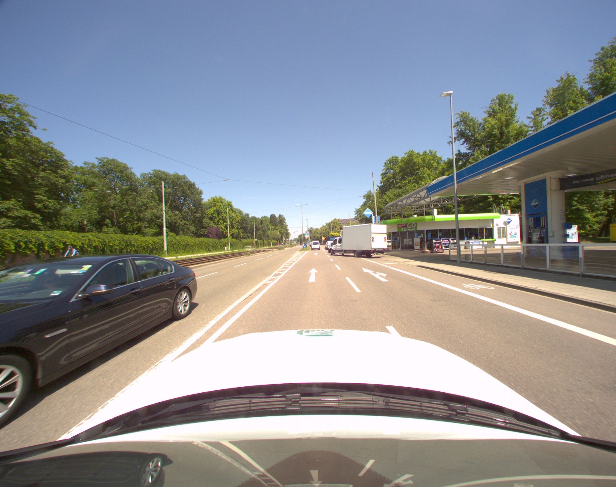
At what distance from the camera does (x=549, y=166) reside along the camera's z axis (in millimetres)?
11213

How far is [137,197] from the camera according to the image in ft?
113

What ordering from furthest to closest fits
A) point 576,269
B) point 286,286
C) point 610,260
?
1. point 610,260
2. point 576,269
3. point 286,286

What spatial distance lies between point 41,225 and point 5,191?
3.09 metres

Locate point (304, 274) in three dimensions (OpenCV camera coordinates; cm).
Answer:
(-38, 157, 1149)

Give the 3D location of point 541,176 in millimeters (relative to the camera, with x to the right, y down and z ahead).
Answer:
(12433, -3537, 12537)

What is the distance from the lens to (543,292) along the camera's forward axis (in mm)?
6315

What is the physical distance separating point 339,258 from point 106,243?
23.5 meters

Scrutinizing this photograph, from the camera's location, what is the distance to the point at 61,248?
62.9ft

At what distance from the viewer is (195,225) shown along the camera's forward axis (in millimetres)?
58210

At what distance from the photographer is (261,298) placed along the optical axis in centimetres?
644

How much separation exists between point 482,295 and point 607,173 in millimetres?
9947

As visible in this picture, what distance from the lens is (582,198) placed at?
2581 centimetres

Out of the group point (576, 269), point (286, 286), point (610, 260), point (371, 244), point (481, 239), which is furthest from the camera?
point (481, 239)

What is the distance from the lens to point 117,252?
966 inches

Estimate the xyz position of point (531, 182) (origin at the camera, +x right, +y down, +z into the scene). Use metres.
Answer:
(12.62, -3.37, 13.31)

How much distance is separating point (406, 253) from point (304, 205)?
23.1 m

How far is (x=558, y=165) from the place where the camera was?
36.2 feet

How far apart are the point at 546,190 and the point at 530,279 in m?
7.94

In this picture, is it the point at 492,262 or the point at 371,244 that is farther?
the point at 371,244

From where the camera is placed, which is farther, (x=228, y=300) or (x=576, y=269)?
(x=576, y=269)

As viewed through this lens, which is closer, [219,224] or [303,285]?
[303,285]

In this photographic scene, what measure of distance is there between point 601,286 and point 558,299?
5.14ft
